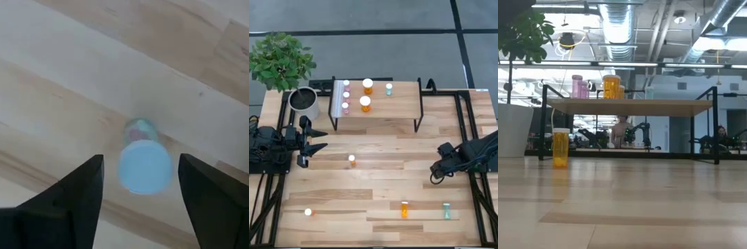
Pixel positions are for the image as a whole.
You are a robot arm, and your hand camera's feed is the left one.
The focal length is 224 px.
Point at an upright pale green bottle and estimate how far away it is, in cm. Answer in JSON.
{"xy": [144, 164], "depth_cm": 10.3}
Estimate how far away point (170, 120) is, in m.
0.161
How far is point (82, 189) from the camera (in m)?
0.069
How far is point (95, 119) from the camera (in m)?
0.162
